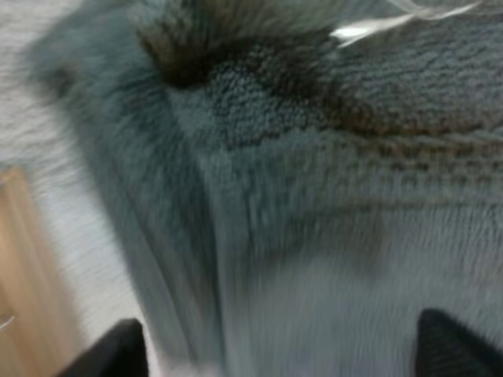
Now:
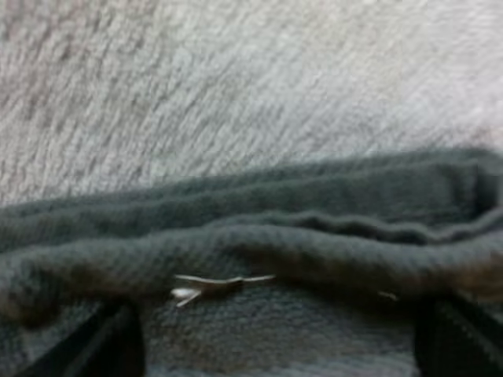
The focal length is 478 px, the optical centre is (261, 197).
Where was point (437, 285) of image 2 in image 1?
out of view
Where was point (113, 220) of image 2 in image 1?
out of view
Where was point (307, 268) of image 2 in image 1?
out of view
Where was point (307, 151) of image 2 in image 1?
out of view
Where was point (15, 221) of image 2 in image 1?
out of view
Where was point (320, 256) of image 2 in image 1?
out of view
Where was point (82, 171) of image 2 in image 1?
out of view
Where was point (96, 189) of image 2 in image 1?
out of view
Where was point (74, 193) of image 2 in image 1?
out of view
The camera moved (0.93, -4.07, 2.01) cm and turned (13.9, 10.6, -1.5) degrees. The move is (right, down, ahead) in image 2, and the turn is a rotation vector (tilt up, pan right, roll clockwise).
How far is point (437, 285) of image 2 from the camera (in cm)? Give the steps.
In image 1: out of view, so can't triangulate
Depth by eye ≈ 9.7 cm
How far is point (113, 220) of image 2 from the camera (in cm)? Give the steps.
In image 1: out of view, so can't triangulate
Depth by eye ≈ 10.0 cm
